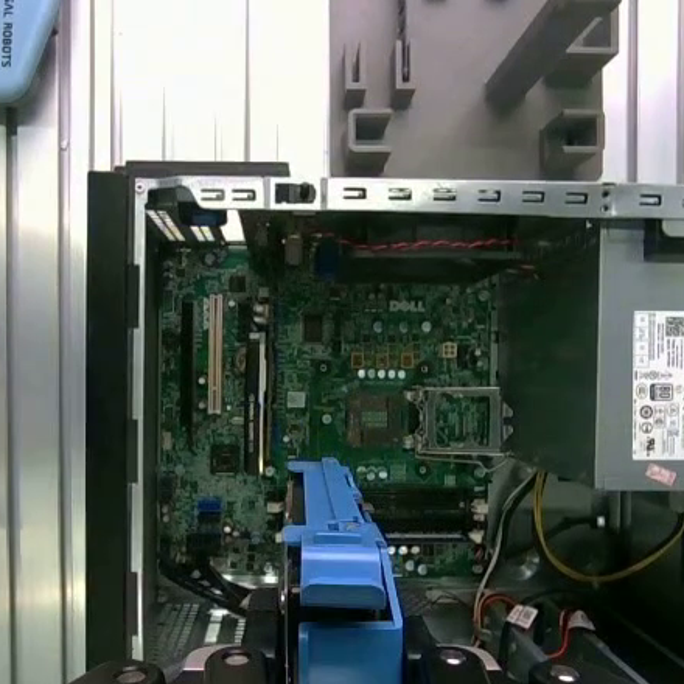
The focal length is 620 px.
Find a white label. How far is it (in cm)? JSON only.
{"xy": [672, 341], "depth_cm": 31.8}
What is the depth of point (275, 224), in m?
0.378
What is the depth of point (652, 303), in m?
0.317
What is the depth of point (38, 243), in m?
0.470
